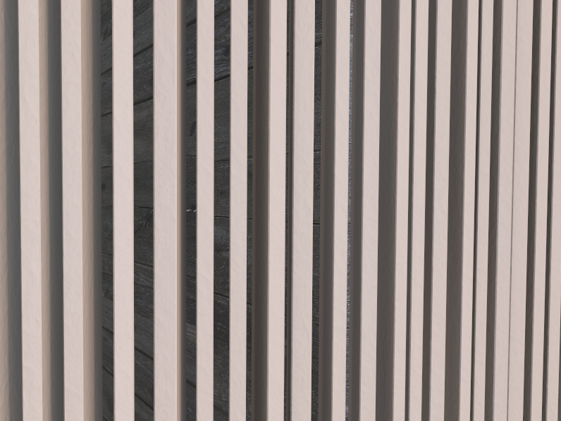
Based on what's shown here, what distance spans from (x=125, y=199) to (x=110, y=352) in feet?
6.96

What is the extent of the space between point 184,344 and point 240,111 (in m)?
0.18

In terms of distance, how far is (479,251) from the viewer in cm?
60

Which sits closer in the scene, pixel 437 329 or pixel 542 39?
pixel 437 329

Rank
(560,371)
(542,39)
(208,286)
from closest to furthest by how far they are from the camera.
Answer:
(208,286)
(542,39)
(560,371)

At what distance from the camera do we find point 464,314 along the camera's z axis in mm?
586

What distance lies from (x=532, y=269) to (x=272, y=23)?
1.22ft

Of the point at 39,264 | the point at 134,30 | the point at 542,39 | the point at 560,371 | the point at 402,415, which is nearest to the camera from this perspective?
the point at 39,264

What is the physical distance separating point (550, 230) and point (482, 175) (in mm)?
121

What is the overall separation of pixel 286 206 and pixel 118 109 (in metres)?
0.92

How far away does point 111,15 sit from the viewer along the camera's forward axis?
231 cm

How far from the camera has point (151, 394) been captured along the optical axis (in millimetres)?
2006

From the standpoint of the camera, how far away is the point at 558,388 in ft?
2.26

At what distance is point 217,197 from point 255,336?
3.57 feet

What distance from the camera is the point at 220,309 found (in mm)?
1579

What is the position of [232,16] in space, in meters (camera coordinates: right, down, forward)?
(-0.03, -0.14, 0.45)

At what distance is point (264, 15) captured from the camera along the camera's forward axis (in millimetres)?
481

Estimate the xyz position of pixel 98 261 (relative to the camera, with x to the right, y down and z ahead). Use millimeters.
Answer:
(-130, 37, 441)

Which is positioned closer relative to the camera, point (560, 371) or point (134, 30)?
point (560, 371)

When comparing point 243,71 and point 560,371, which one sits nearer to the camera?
point 243,71

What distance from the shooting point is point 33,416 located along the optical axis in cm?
38

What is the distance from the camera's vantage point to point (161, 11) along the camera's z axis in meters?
0.42

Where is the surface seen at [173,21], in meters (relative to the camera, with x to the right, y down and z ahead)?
(-0.07, -0.13, 0.42)
